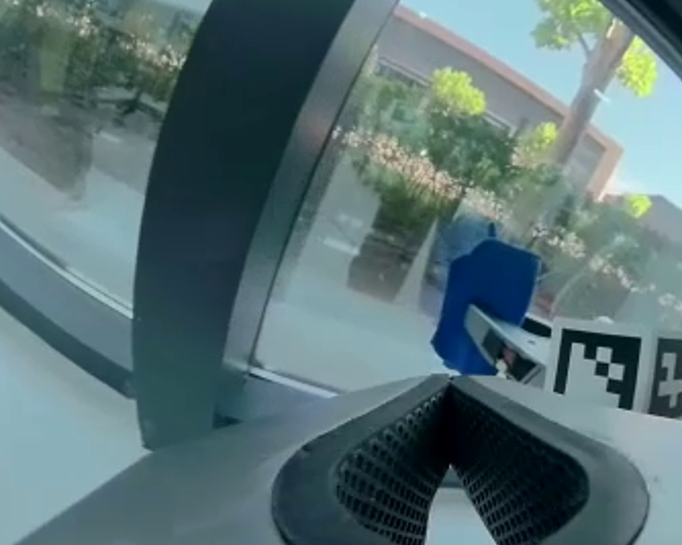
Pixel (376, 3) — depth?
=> about 16.8 cm
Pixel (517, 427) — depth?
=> about 6.9 cm
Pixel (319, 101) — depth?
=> about 18.6 cm
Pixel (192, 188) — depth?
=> about 18.8 cm
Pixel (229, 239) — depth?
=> about 19.9 cm
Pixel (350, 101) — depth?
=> about 26.5 cm
